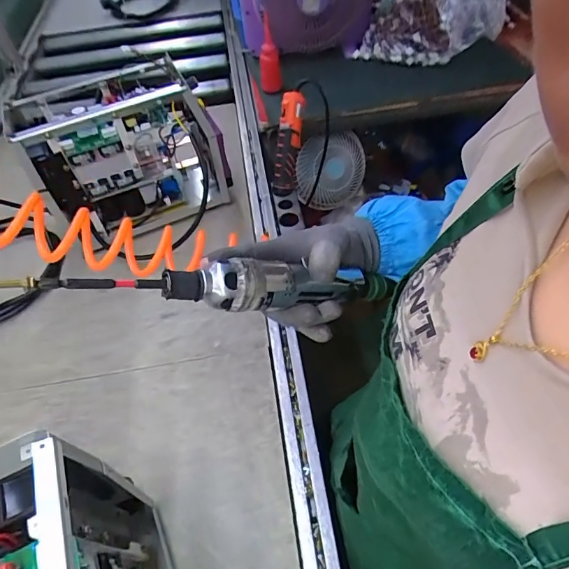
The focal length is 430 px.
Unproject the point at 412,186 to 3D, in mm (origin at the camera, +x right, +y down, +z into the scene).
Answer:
(389, -298, 1318)

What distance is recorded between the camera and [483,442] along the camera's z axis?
22.5cm

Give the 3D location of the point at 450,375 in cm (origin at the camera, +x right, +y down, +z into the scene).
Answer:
(9.9, 5.4, 25.8)

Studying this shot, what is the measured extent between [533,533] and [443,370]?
0.09 meters

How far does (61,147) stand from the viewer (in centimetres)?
65.6

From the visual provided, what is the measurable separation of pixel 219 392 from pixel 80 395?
0.664 ft

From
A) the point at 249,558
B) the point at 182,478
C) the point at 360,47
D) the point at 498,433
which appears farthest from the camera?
the point at 360,47

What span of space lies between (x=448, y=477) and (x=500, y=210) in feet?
0.51

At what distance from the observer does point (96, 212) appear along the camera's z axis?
763mm

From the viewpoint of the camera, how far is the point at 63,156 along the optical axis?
666mm

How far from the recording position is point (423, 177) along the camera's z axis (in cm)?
131.7

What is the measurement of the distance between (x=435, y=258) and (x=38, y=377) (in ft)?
1.98

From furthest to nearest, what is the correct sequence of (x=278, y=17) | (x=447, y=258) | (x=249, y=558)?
(x=278, y=17)
(x=249, y=558)
(x=447, y=258)

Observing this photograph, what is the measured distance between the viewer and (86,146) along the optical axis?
26.53 inches

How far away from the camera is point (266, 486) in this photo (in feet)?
1.73

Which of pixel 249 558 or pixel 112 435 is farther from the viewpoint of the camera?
pixel 112 435

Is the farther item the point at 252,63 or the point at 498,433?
the point at 252,63

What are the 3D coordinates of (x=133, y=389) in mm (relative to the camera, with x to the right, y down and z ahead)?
(-217, 150, 623)

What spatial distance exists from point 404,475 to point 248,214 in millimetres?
640

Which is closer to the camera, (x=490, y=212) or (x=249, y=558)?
(x=490, y=212)

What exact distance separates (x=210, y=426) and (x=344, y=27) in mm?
922

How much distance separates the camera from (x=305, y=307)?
36.2cm

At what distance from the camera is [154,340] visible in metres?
0.67
